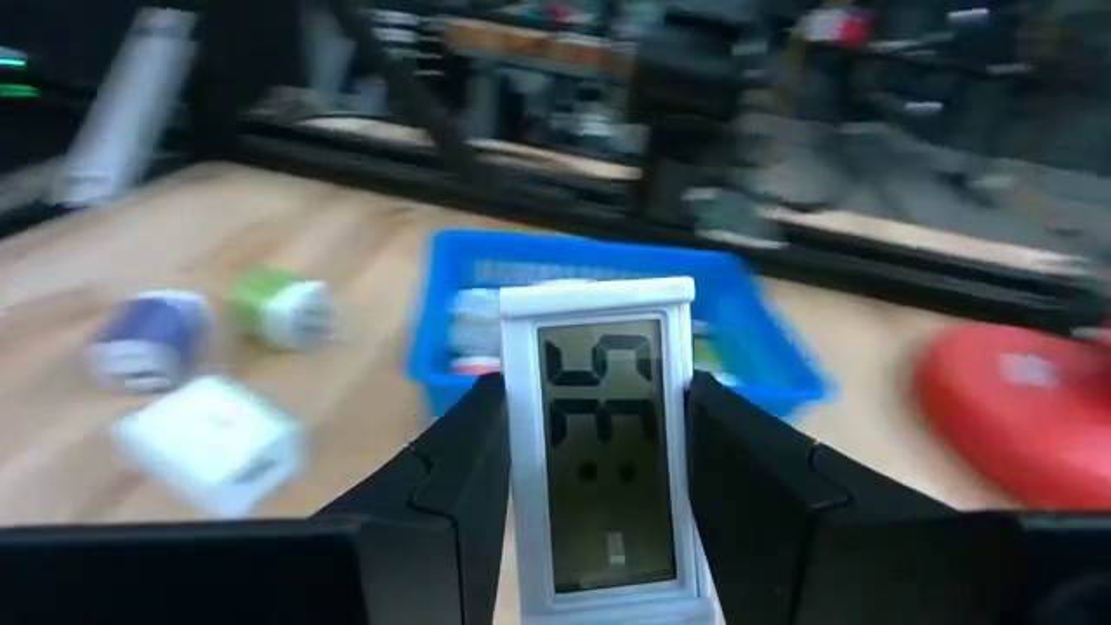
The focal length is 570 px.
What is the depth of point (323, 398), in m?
0.25
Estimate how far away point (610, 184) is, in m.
0.45
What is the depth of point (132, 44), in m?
0.39
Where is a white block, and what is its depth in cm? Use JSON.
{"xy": [210, 440], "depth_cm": 19.2}
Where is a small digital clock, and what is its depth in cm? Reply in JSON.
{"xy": [596, 335], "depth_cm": 9.5}
